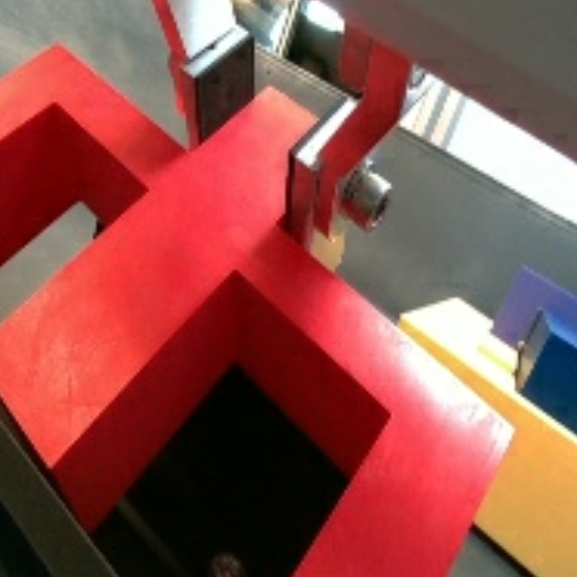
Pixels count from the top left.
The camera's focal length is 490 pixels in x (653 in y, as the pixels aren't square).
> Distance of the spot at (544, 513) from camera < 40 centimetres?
Yes.
